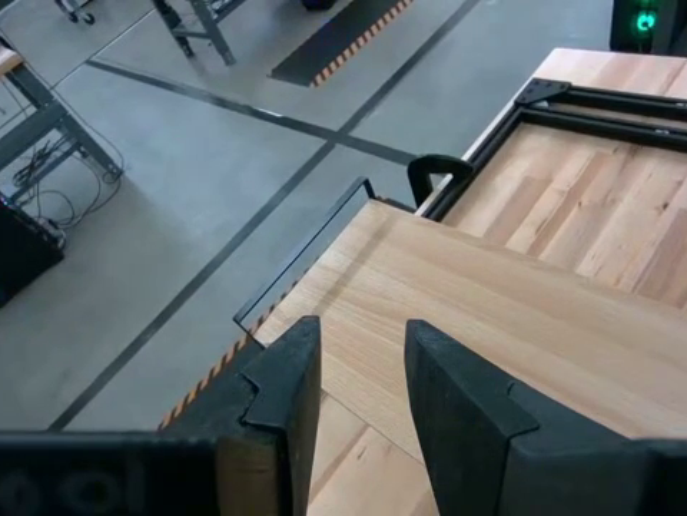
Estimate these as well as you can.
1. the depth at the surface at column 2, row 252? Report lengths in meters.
Roughly 2.371 meters.
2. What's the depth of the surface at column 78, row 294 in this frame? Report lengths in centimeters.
Roughly 230.7 centimeters from the viewpoint.
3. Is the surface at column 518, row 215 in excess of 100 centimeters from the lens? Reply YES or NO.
NO.
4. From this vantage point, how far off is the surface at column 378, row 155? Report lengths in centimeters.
That's 216.4 centimeters.
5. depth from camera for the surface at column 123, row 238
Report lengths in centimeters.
That's 246.4 centimeters.
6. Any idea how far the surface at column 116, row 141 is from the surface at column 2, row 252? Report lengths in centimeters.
They're about 116.1 centimeters apart.
